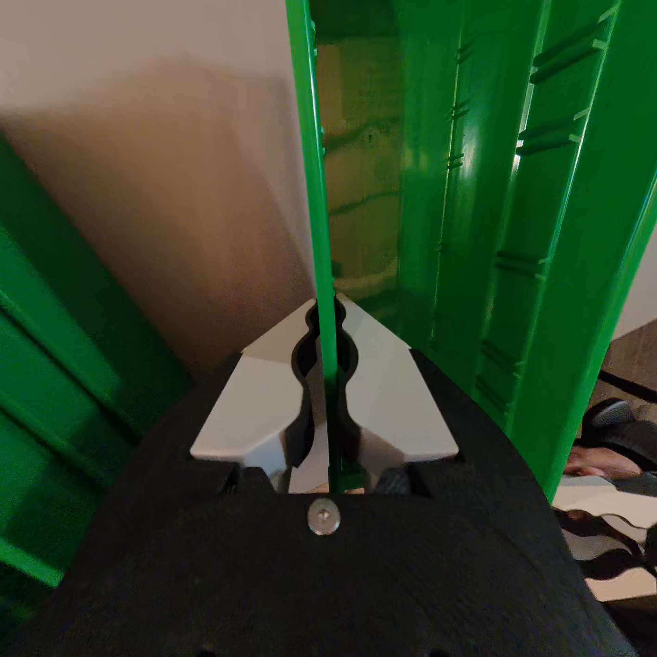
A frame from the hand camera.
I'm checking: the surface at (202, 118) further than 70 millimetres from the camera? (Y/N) Y.
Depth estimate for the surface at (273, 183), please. 189 millimetres.
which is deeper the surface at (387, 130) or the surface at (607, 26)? The surface at (387, 130).
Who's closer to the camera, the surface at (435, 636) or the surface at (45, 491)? The surface at (435, 636).
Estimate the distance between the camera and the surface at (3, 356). 82 millimetres.
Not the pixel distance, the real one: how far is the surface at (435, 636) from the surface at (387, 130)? 183 millimetres.
